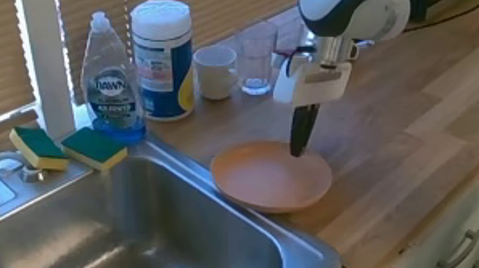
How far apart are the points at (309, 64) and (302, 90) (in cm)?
4.2
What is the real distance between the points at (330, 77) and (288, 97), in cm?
13.0
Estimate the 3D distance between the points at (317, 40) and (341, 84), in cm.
14.0
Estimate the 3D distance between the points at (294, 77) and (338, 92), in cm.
16.9
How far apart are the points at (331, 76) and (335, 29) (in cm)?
20.7
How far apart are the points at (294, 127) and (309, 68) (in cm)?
12.7
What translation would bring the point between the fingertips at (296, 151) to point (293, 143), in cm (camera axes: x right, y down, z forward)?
-0.7, -1.5, -0.9
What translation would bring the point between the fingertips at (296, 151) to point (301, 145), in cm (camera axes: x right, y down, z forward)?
0.6, -1.3, -1.8
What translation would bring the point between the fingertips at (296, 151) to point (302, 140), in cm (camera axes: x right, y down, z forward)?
0.9, -2.1, -1.9
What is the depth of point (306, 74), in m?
1.01
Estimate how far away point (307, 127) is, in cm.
109.2
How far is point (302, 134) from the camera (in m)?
1.08
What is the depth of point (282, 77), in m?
1.01
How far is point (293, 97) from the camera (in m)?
1.00
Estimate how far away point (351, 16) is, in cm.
89.8
